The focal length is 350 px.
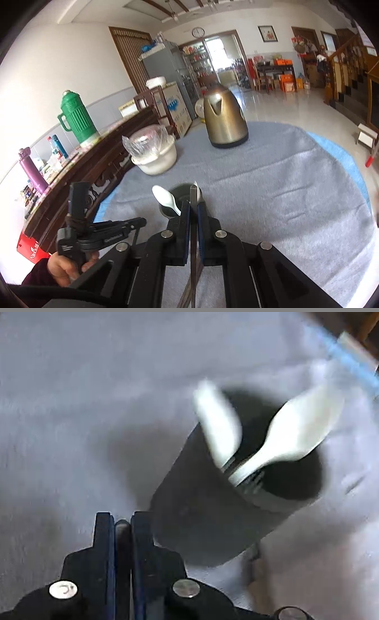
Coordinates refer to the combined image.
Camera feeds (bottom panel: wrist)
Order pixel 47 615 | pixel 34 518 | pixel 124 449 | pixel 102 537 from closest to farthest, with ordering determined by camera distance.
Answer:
1. pixel 47 615
2. pixel 102 537
3. pixel 34 518
4. pixel 124 449

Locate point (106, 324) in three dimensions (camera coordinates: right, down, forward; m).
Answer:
(-0.090, -0.160, 0.359)

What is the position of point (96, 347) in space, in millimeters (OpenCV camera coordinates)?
(-93, -121, 328)

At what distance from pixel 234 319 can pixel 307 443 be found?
0.371m

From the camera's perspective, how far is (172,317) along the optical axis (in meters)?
0.420

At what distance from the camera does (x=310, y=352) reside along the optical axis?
51.6cm

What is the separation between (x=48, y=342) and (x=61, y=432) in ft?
0.390

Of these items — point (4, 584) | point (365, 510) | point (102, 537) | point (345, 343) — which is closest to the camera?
point (102, 537)

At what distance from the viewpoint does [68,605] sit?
68 mm

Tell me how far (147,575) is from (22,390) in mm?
236

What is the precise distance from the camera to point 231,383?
378mm

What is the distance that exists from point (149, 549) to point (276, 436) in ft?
0.339

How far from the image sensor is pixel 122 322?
37.4cm

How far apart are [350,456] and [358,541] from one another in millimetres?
118

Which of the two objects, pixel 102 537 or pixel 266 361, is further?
pixel 266 361

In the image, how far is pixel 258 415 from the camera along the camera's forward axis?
192mm

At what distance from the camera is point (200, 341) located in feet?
1.340

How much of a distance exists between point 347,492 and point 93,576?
1.102ft

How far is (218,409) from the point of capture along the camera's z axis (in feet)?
0.546

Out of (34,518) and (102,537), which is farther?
(34,518)

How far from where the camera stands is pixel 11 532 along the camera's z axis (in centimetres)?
19.5

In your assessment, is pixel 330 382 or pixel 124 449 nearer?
pixel 124 449

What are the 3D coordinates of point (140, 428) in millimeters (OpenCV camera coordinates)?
(-42, -32, 288)
